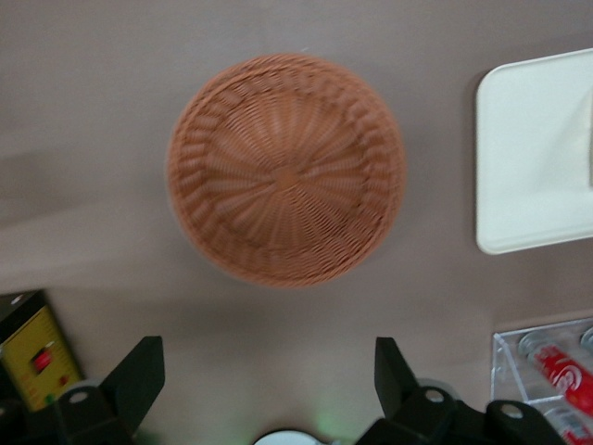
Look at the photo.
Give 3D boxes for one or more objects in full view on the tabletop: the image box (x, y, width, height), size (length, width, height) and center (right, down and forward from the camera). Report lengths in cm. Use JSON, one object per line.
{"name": "brown wicker basket", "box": [168, 54, 237, 232], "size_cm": [28.2, 27.9, 6.0], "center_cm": [-1.1, -5.7, 46.8]}

